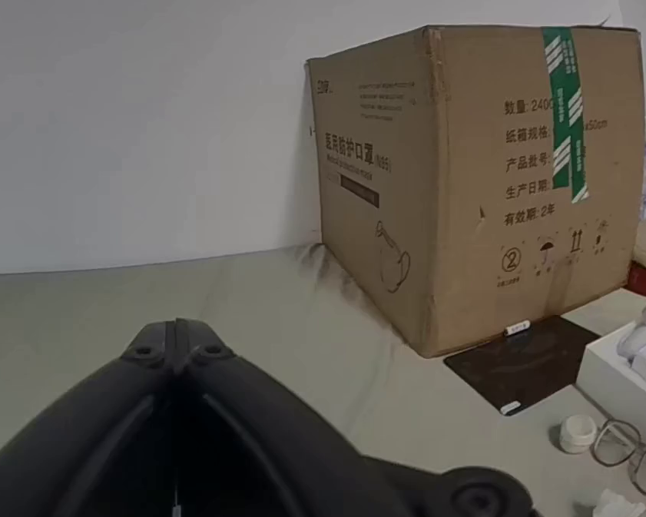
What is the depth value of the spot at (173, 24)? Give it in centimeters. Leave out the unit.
93.5
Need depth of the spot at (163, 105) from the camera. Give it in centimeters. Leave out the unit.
99.9
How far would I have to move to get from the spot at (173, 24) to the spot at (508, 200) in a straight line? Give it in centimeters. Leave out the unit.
87.0
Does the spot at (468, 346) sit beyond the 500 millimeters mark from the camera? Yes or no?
Yes.
